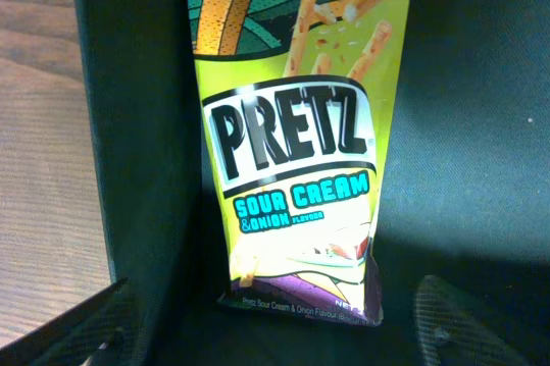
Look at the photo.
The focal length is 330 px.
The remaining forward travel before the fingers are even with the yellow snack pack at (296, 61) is 0.049 m.
